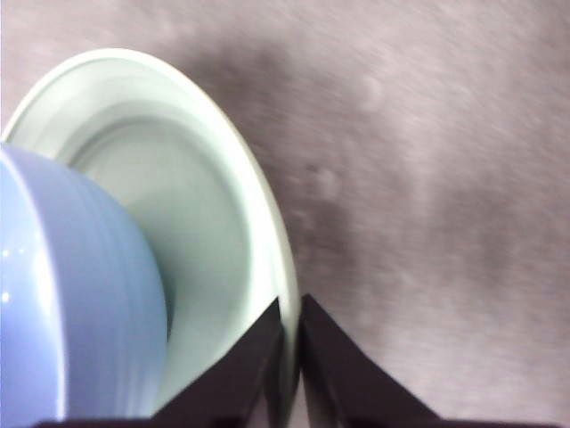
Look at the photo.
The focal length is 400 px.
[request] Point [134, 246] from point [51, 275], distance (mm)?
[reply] Roughly 36 millimetres in a straight line.
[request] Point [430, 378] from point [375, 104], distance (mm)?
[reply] Roughly 109 millimetres in a straight line.
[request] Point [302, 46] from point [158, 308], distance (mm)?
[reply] Roughly 129 millimetres in a straight line.
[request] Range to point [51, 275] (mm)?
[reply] Approximately 101 millimetres.
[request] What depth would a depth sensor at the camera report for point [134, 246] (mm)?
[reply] I'd estimate 137 millimetres.
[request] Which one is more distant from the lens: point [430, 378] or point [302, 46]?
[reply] Point [302, 46] is more distant.
